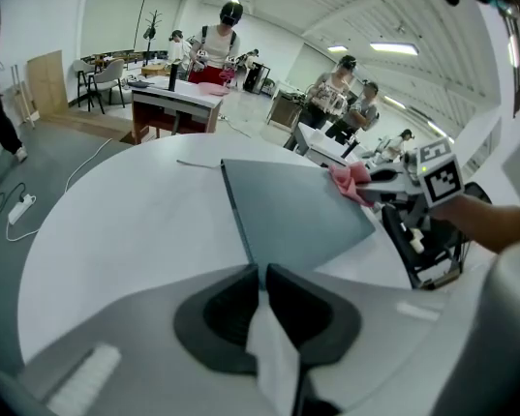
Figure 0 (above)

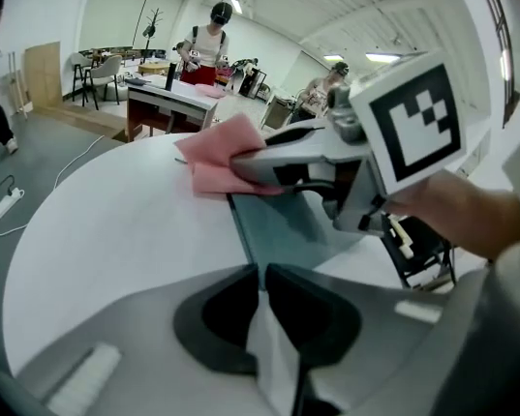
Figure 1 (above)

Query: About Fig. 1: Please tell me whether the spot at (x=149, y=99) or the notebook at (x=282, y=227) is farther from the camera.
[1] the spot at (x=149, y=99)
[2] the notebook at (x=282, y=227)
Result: [1]
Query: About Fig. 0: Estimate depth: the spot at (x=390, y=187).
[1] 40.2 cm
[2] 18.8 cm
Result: [2]
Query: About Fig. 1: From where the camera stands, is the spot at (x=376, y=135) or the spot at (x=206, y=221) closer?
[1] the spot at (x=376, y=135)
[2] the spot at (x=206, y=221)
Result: [1]
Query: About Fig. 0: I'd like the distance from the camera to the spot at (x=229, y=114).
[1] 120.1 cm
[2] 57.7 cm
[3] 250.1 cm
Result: [3]
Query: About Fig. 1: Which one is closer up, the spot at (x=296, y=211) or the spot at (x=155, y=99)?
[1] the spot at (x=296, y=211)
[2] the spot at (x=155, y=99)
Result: [1]
